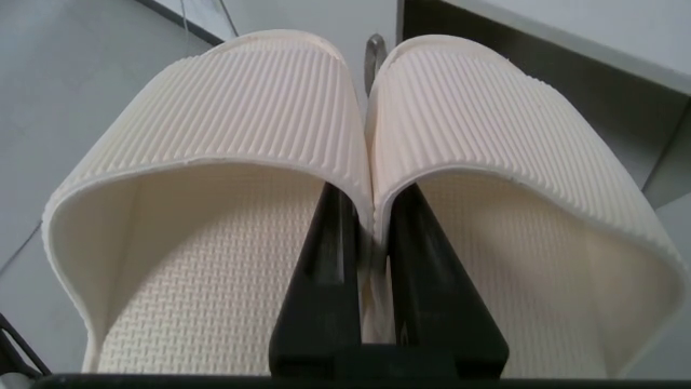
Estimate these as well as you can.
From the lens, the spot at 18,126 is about 1519 mm away.
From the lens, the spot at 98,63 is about 1651 mm away.
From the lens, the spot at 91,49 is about 1692 mm away.
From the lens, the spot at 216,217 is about 198 mm away.
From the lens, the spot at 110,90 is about 1573 mm away.
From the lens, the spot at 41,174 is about 1402 mm away.
